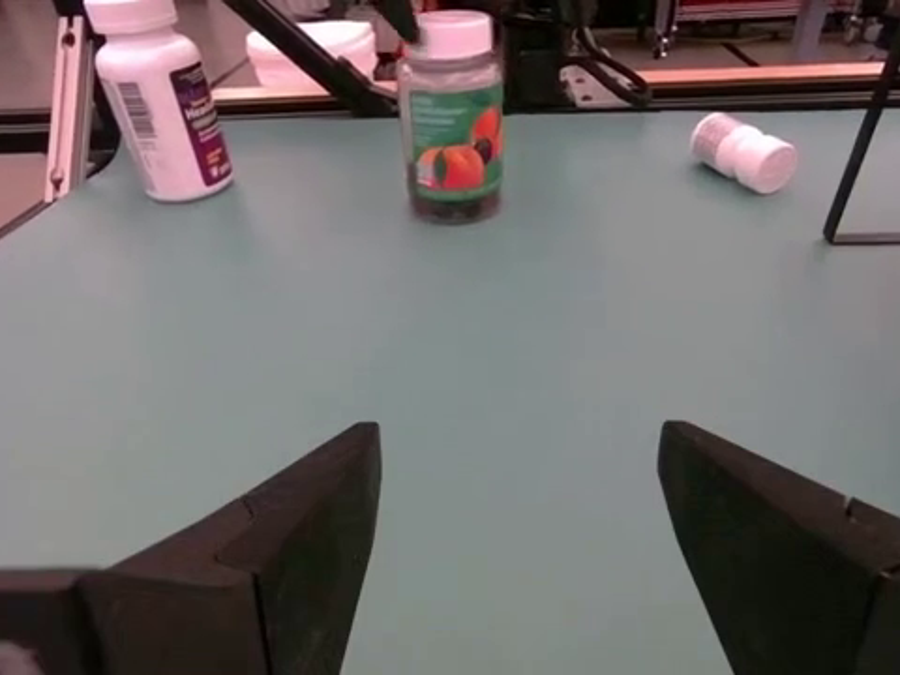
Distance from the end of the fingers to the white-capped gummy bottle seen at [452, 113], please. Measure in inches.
10.6 inches.
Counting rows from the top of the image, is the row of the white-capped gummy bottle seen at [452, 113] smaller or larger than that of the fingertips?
Smaller.
